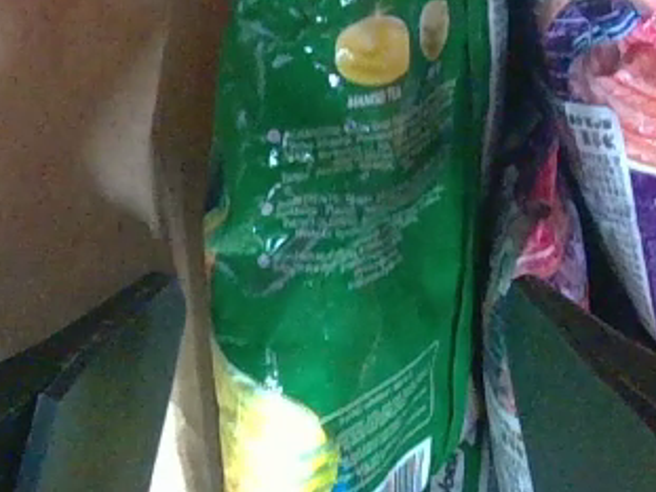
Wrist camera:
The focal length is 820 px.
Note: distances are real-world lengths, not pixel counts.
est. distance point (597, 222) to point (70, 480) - 135 mm
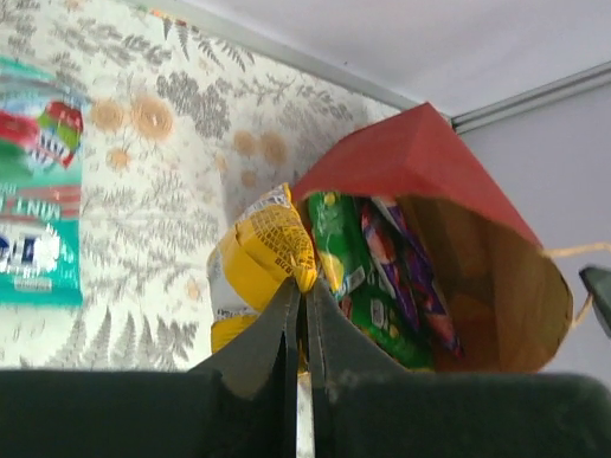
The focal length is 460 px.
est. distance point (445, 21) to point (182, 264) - 436 mm
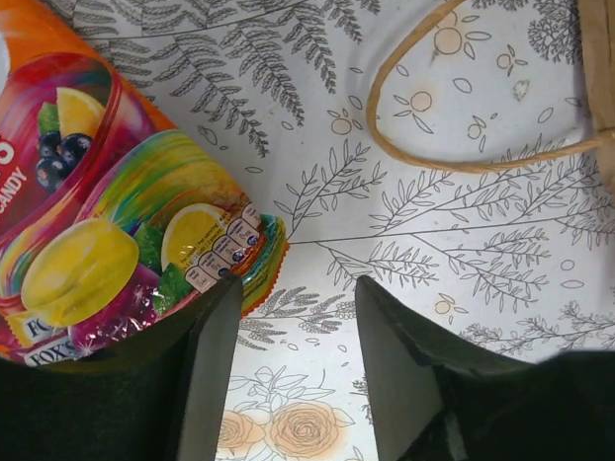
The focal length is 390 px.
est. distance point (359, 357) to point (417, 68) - 136 mm
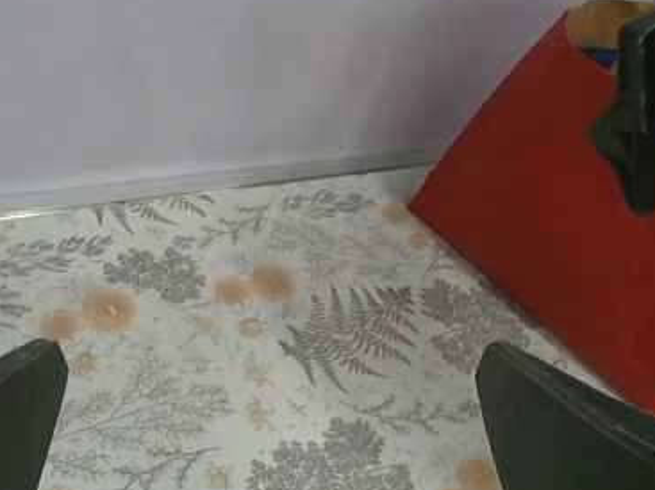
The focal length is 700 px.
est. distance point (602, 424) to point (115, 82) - 528 mm
